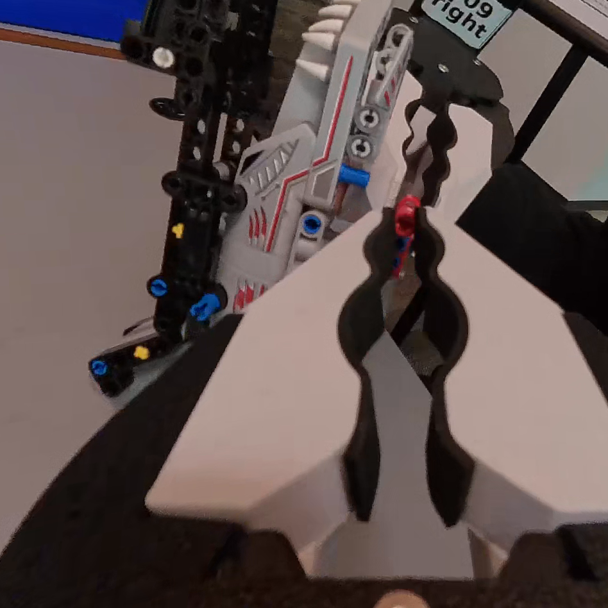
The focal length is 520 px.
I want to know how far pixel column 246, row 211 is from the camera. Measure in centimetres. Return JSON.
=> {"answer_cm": 16.1}
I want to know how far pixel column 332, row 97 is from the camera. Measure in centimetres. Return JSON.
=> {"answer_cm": 13.3}
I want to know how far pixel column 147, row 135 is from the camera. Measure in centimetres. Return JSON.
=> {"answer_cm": 42.9}
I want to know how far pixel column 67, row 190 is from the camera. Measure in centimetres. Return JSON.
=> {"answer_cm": 35.9}
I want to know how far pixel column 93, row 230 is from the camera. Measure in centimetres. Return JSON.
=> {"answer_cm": 34.2}
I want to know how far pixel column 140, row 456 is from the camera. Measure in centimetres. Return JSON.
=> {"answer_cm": 7.8}
